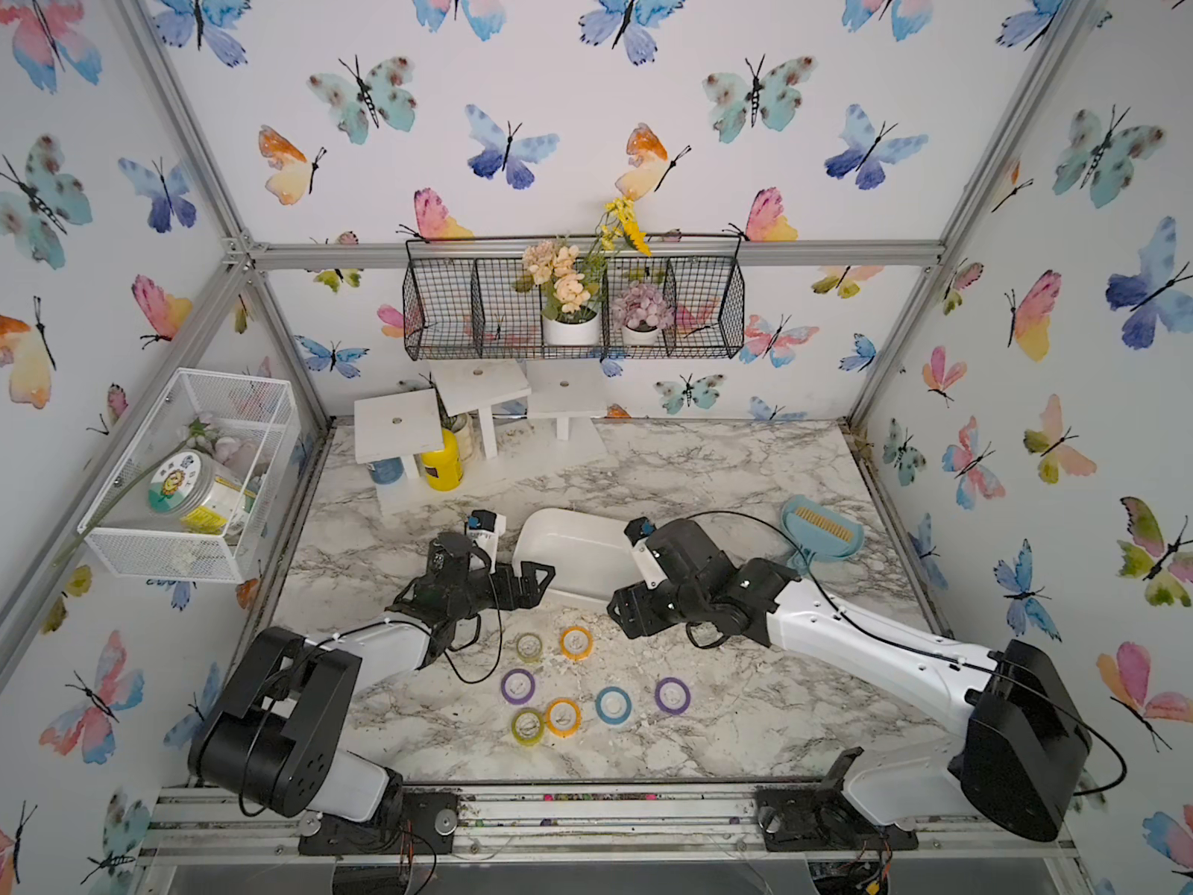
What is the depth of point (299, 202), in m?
0.911
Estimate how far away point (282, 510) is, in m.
1.150
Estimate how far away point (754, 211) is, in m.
0.928
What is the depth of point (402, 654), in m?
0.618
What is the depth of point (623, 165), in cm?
87.3
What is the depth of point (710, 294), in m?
0.993
